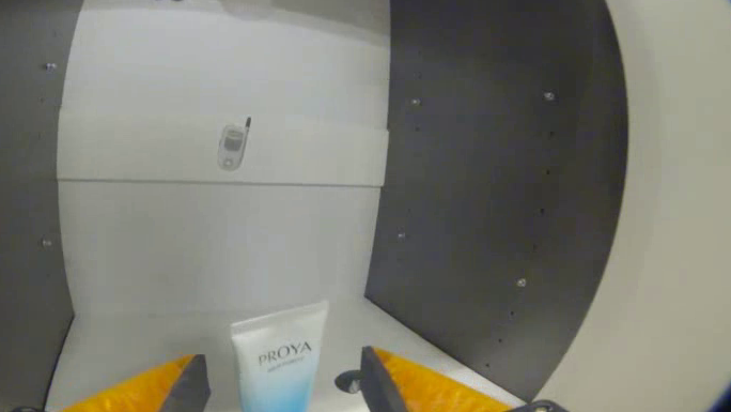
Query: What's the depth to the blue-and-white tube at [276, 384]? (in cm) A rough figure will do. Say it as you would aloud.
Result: thirteen centimetres
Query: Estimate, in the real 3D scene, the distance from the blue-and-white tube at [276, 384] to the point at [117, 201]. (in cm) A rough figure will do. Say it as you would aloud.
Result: twenty-three centimetres
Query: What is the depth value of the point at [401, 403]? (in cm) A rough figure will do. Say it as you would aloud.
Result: ten centimetres
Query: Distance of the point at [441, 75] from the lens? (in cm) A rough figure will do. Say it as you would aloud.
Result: thirty-one centimetres
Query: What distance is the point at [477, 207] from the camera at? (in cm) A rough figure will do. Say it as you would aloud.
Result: twenty-eight centimetres
